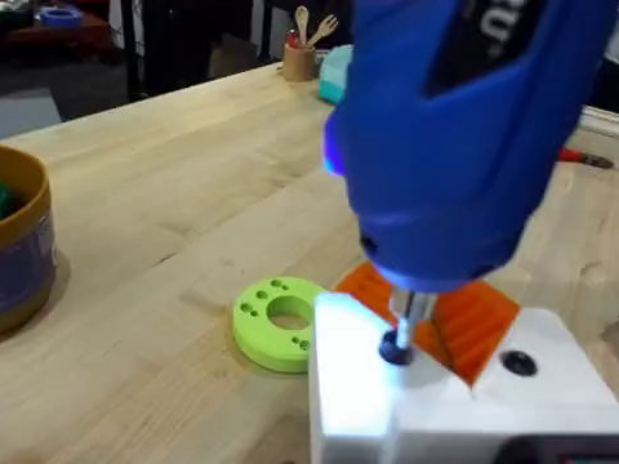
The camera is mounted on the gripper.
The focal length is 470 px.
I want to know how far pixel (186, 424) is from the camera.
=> Approximately 29.5 centimeters.
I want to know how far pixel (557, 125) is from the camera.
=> Approximately 7.6 centimeters.
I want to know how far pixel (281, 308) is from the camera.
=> Approximately 37.7 centimeters.
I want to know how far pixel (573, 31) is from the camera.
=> Approximately 6.8 centimeters.
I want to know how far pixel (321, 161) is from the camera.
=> Approximately 60.6 centimeters.
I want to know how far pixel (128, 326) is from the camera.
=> Approximately 34.9 centimeters.
